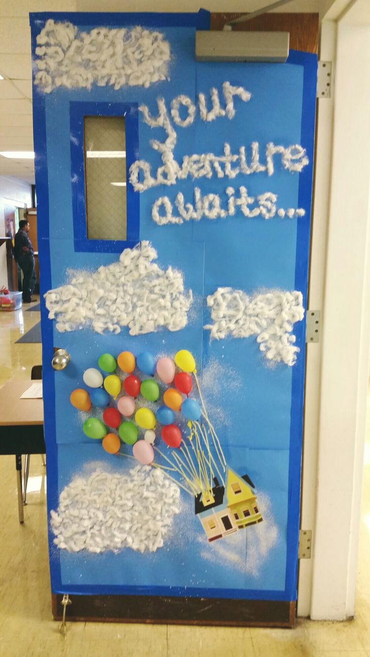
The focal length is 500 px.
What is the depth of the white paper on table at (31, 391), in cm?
266.4
